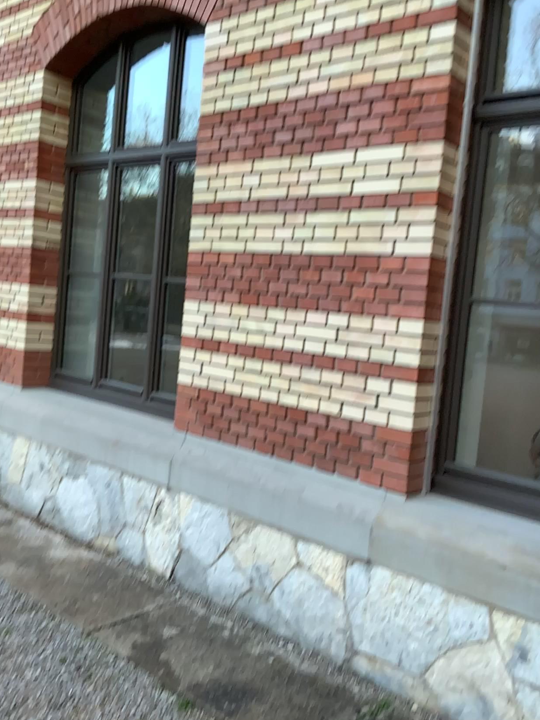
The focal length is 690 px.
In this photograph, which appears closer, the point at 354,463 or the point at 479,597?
the point at 479,597

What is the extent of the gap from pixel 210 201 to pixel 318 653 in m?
2.40

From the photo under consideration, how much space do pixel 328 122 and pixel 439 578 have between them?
2.15m

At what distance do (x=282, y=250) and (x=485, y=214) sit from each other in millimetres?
1006

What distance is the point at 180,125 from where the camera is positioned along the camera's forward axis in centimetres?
454

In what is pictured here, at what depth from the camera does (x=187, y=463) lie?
3952 mm

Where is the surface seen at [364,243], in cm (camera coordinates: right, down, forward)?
(44, -54, 324)

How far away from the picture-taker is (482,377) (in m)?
3.76

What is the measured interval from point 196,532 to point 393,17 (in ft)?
9.09

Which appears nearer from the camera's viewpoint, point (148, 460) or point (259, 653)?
point (259, 653)

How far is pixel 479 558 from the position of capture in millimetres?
2802

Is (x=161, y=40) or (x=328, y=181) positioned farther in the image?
(x=161, y=40)

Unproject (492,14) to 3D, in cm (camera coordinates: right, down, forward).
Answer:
(99, -155, 308)

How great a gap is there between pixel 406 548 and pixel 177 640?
1175 millimetres

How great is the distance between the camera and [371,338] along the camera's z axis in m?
3.23

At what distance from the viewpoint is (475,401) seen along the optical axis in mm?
3624

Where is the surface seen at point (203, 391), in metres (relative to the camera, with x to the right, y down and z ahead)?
(-0.38, 0.18, 3.94)

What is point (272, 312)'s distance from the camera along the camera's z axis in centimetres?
360

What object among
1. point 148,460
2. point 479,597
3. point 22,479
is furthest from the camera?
point 22,479

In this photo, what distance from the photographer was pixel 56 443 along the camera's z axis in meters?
4.86

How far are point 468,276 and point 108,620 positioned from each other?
2.43 metres

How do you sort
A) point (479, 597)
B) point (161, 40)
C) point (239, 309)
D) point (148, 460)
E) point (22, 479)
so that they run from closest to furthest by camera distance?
point (479, 597) → point (239, 309) → point (148, 460) → point (161, 40) → point (22, 479)

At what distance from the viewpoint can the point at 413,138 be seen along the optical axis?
3057 millimetres
